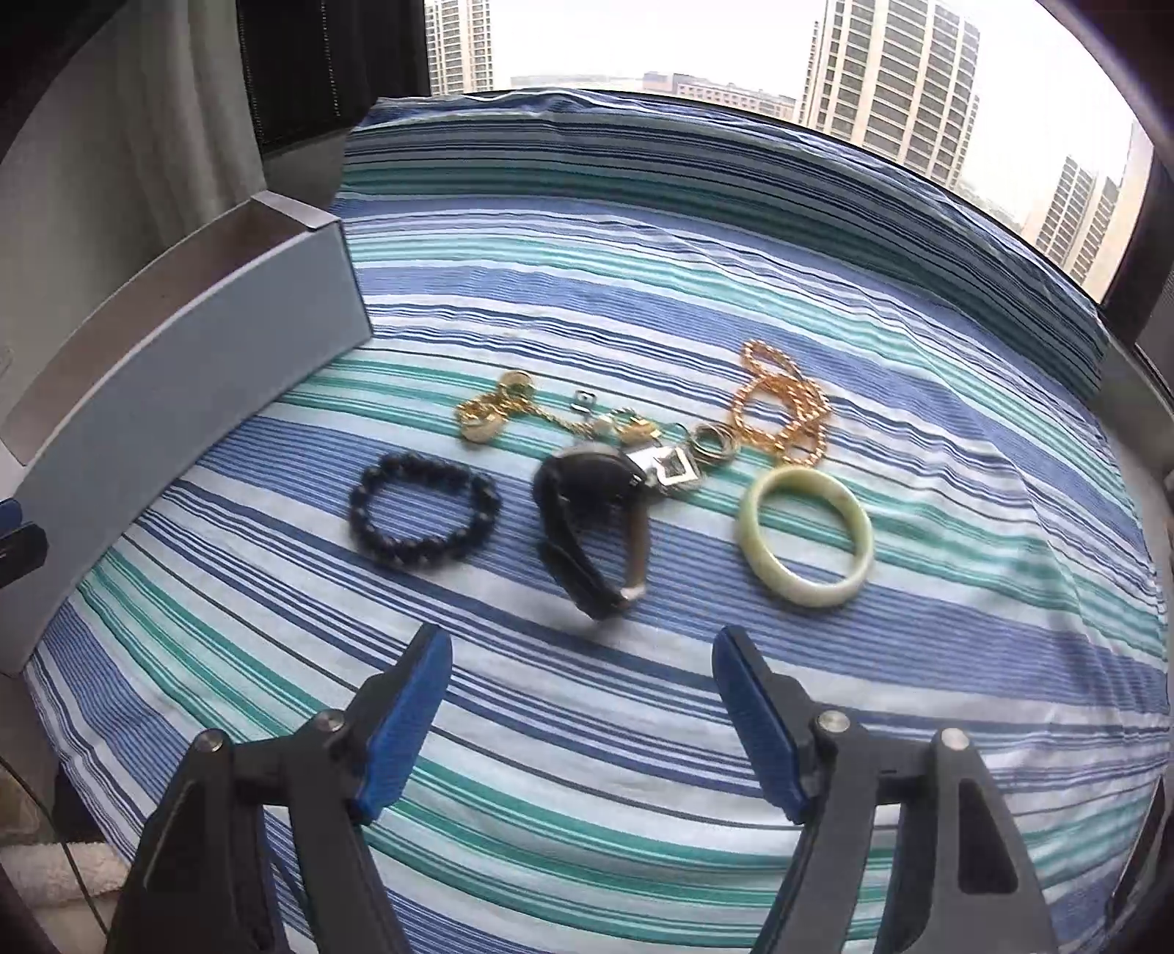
**At what distance from the camera does the white box appear?**
Somewhere near 20.8 centimetres.

**What's the minimum gripper opening that fits around the dark watch near (580, 481)?**
Best guess: 4.6 centimetres.

**How big is the dark watch near (580, 481) along its longest side?**
About 7.4 centimetres, I think.

